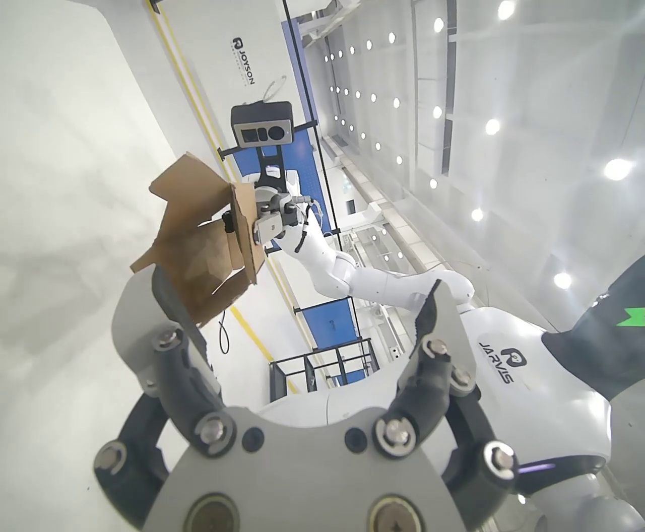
**Question:** In this picture, how far from the camera is the surface at 249,78, in metres?
**Answer:** 2.37 m.

**Question:** How far is the surface at 218,51 to the surface at 67,216, in metres?
**Answer:** 2.90 m.

**Question:** Is the surface at 67,216 further back in the scene than the surface at 89,478? Yes or no?
**Answer:** Yes.

**Question:** What distance is the surface at 90,216 from the camera at, in metres?
**Answer:** 0.29 m.

**Question:** how far apart the surface at 367,9 and the surface at 249,78
Answer in metres.
**Answer:** 4.49 m.

**Question:** nearer the camera? the surface at 367,9 or the surface at 218,51
**Answer:** The surface at 218,51.

**Question:** Estimate the real-world distance between the surface at 89,478 and the surface at 417,118. Answer in metres.
**Answer:** 6.07 m.

**Question:** Check: the surface at 417,118 nearer than 10 m to camera? Yes or no?
**Answer:** Yes.

